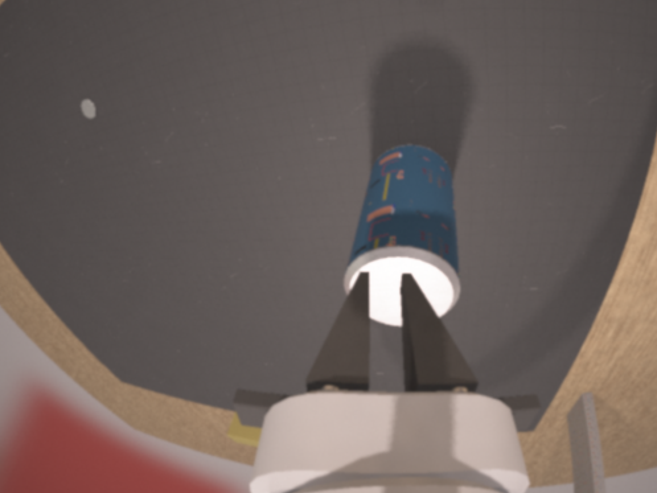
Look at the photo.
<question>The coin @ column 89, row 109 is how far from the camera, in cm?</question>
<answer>The coin @ column 89, row 109 sits about 30.8 centimeters away.</answer>
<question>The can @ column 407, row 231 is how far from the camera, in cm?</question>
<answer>The can @ column 407, row 231 sits about 19.4 centimeters away.</answer>
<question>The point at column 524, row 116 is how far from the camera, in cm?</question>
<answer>The point at column 524, row 116 sits about 23.3 centimeters away.</answer>
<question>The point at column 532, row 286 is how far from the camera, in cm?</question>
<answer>The point at column 532, row 286 sits about 34.0 centimeters away.</answer>
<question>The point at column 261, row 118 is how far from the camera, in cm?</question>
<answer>The point at column 261, row 118 sits about 28.4 centimeters away.</answer>
